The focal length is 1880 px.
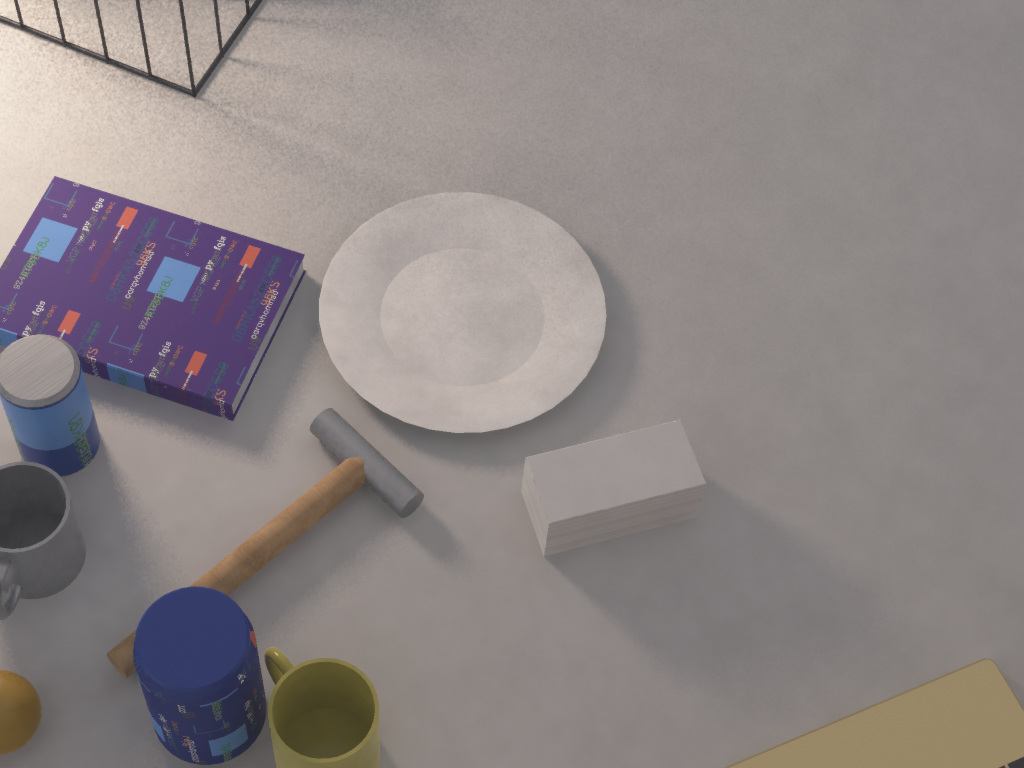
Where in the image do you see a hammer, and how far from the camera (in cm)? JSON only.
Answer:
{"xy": [304, 513], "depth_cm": 151.1}

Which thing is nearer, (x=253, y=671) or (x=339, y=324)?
(x=253, y=671)

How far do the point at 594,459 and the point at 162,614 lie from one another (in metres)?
0.375

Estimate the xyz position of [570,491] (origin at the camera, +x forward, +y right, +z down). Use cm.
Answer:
(149.3, 4.6, 8.5)

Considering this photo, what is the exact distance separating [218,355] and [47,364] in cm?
16.8

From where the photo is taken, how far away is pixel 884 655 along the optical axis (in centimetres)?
150.0

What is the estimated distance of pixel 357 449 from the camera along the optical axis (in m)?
1.541

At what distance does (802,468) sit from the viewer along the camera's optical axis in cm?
158.4

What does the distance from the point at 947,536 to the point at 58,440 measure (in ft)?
2.387

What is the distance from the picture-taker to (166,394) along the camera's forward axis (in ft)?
5.180

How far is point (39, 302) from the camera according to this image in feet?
5.248

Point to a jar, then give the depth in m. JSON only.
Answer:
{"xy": [200, 675], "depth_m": 1.306}

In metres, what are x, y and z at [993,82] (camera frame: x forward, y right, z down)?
(1.813, 0.464, -0.291)

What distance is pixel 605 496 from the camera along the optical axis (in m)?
1.492

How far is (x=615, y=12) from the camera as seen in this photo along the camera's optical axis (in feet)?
6.020

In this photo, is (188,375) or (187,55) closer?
(188,375)

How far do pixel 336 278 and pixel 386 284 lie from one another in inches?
1.76

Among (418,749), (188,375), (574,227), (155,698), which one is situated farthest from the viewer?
(574,227)

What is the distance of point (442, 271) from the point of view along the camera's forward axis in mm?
1663
